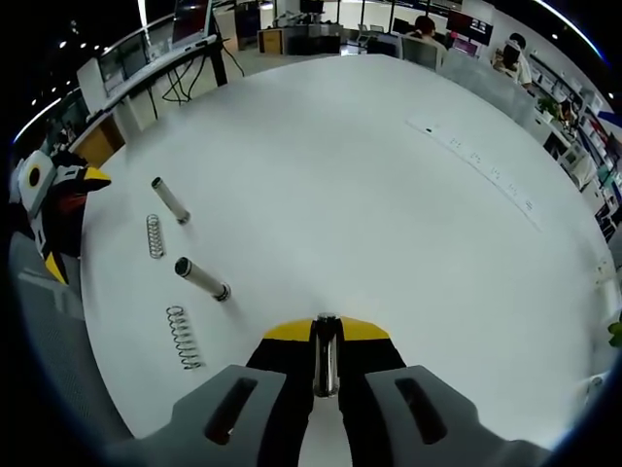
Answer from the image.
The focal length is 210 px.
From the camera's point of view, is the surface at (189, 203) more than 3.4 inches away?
Yes.
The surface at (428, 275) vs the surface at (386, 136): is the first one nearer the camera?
Yes.
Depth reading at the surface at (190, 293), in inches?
5.8 inches.
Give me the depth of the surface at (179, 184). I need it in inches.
8.5 inches.
